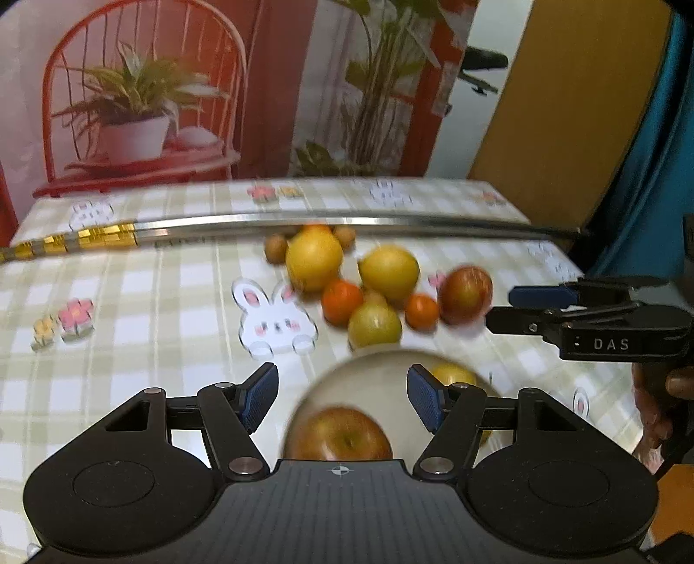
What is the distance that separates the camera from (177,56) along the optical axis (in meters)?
0.402

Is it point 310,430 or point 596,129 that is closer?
point 310,430

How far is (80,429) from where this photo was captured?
17.4 centimetres

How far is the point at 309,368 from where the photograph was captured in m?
0.267

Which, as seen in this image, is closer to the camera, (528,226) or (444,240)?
(444,240)

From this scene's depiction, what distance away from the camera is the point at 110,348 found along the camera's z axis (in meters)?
0.230

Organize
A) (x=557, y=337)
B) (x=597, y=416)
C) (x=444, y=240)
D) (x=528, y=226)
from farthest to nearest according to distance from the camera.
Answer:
1. (x=528, y=226)
2. (x=444, y=240)
3. (x=597, y=416)
4. (x=557, y=337)

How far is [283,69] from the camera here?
0.512 metres

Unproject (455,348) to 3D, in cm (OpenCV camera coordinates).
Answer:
(11.6, 5.8, 31.3)

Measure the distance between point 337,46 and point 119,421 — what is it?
2.259 ft

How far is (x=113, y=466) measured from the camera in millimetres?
49

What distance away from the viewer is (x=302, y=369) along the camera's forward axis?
26.5cm

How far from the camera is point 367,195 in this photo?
50.1cm

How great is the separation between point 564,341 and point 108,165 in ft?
2.409

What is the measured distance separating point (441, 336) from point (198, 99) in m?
0.577

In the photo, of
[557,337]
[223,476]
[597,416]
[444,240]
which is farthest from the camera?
[444,240]

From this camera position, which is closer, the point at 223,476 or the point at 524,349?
the point at 223,476

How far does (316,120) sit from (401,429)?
62.5 centimetres

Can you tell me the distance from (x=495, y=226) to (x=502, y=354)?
247mm

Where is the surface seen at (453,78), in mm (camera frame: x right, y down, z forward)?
(280, -533, 645)

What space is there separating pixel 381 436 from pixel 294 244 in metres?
0.196

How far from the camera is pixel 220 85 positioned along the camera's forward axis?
0.486m

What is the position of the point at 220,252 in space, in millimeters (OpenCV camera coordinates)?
(-135, -44, 342)
